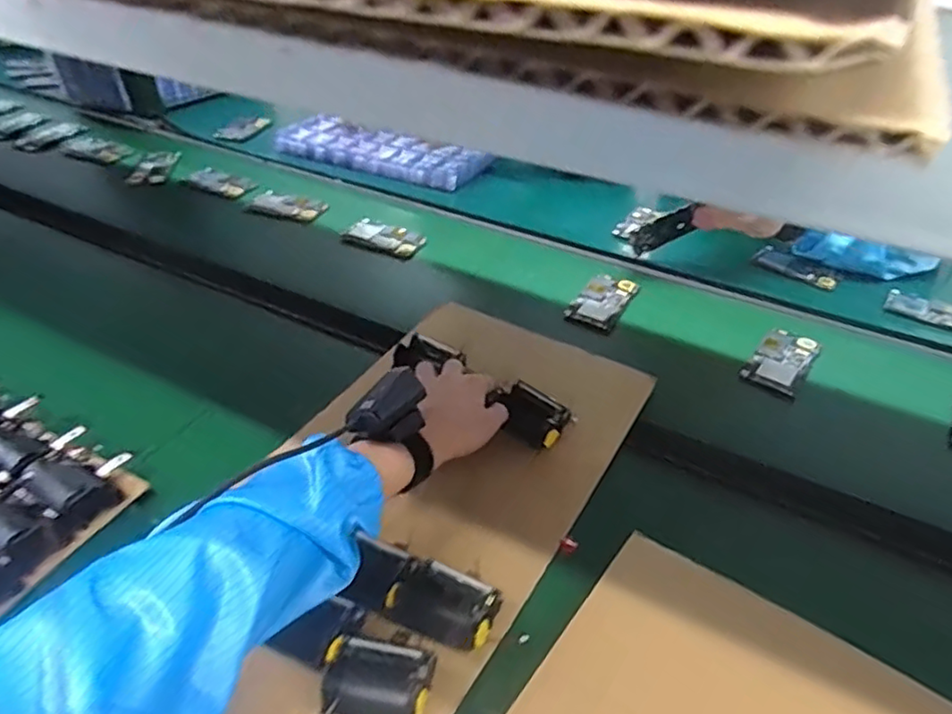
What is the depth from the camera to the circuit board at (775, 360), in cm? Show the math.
Opposite edges: (796, 334), (765, 388)
Real span across the line of sight ≈ 7.8 cm
Apparent span = √((796 - 765)² + (388 - 334)²) = 62 px
Focal length ≈ 620 px
Distance from the camera = focal length × real span / apparent span = 620 × 7.8 / 62 = 78.0 cm
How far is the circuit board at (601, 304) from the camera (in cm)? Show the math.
Opposite edges: (564, 317), (639, 286)
Real span across the line of sight ≈ 11.3 cm
Apparent span = √((639 - 564)² + (317 - 286)²) = 81 px
Distance from the camera = focal length × real span / apparent span = 620 × 11.3 / 81 = 86.5 cm
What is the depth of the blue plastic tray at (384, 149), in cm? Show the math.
Opposite edges: (279, 128), (480, 174)
Real span across the line of sight ≈ 38.9 cm
Apparent span = √((480 - 279)² + (174 - 128)²) = 206 px
Distance from the camera = focal length × real span / apparent span = 620 × 38.9 / 206 = 117.1 cm
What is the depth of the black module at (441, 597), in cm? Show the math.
Opposite edges: (392, 585), (491, 629)
Real span across the line of sight ≈ 8.6 cm
Apparent span = √((491 - 392)² + (629 - 585)²) = 108 px
Distance from the camera = focal length × real span / apparent span = 620 × 8.6 / 108 = 49.4 cm
